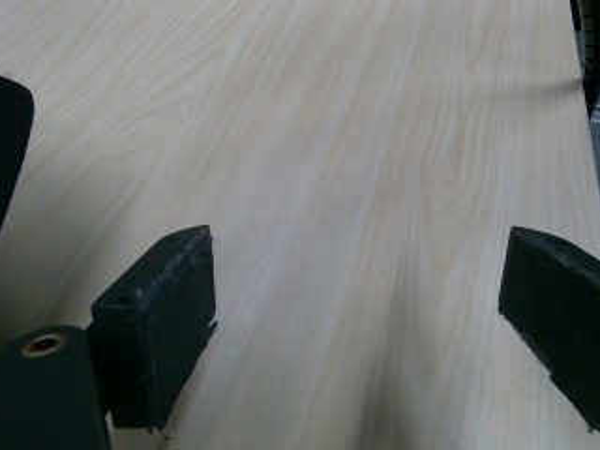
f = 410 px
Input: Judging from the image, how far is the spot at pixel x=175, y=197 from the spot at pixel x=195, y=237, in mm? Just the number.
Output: 125
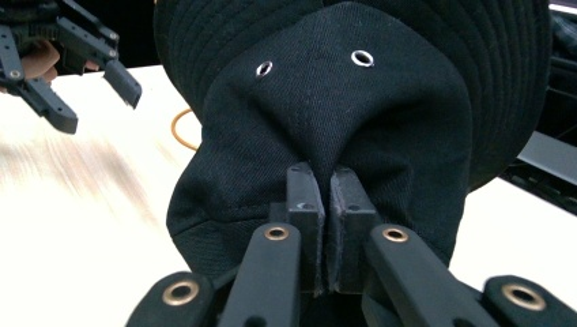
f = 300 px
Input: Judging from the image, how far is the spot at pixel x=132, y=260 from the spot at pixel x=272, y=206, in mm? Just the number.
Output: 235
